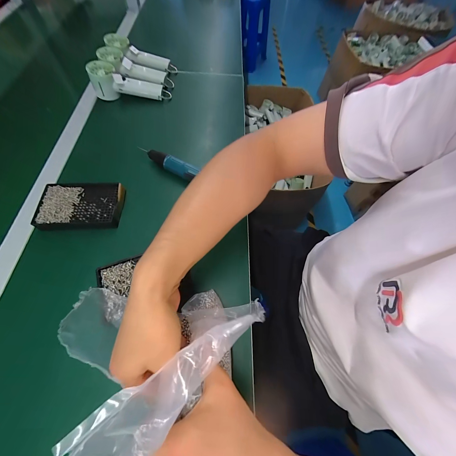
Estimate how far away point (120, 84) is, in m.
0.503
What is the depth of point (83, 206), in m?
0.366
